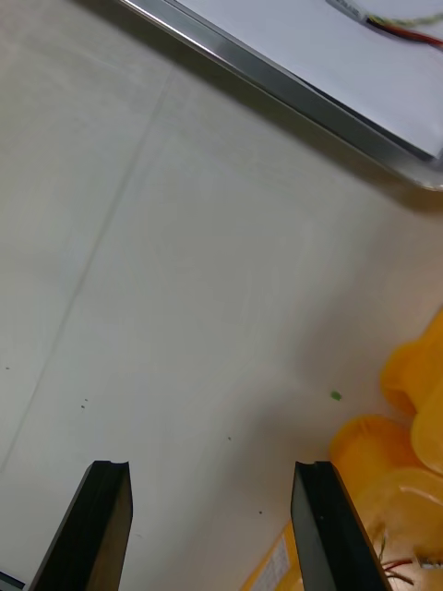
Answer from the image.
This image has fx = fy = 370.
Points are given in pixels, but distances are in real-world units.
Pixel (318, 284) and pixel (411, 110) are 0.11m apart.
Between pixel (305, 114) and pixel (23, 423), the distance is 0.29m.
Relative to pixel (318, 284), pixel (23, 423) is further back by 0.04m.
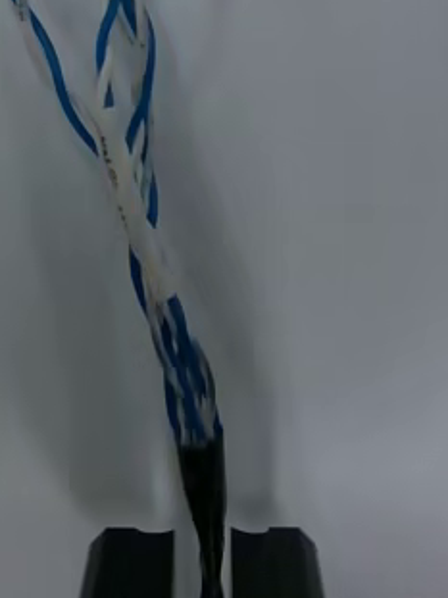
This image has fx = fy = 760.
Pixel (220, 31) and pixel (197, 285) are 0.03m apart.
Between pixel (8, 95) and pixel (106, 498), the distance is 0.06m.
Relative to pixel (220, 31), pixel (106, 498) is further back by 0.03m.
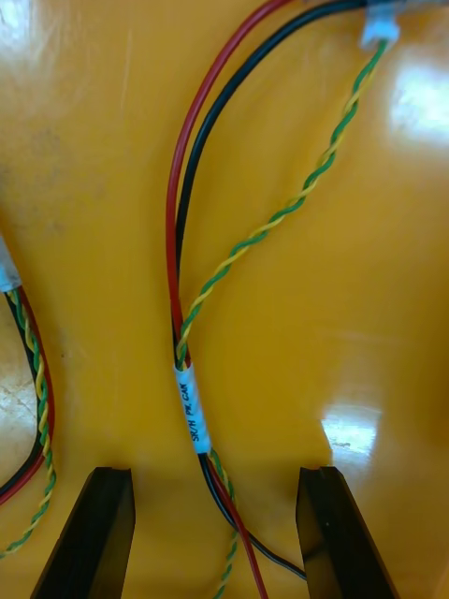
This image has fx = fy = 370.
Pixel (137, 572) and pixel (17, 224) are 0.11m apart.
Between pixel (137, 467) and pixel (65, 73), the distance is 0.09m.
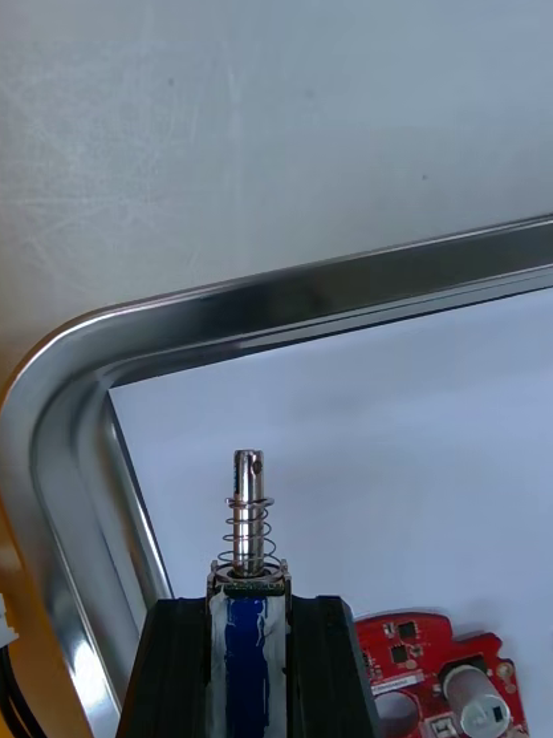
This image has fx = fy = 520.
Pixel (293, 190) and pixel (77, 470) are 0.09m apart.
Between pixel (377, 242) and pixel (508, 165), the distance is 0.04m.
